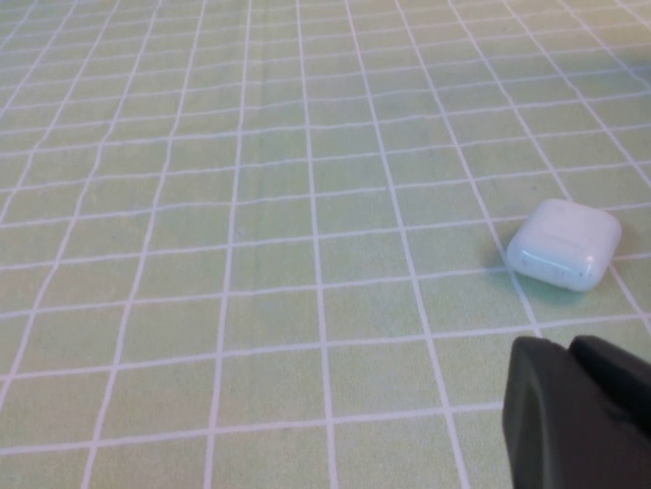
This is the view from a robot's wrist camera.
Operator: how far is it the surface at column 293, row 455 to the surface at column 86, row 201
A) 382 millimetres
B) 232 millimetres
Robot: B
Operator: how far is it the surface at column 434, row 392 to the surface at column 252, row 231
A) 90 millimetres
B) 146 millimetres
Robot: B
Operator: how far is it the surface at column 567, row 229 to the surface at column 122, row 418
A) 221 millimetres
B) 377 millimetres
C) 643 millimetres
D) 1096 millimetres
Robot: A
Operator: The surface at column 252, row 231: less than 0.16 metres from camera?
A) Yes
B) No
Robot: B
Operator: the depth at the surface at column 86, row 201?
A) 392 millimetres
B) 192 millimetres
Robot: A
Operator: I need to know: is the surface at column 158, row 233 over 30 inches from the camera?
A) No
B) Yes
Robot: A
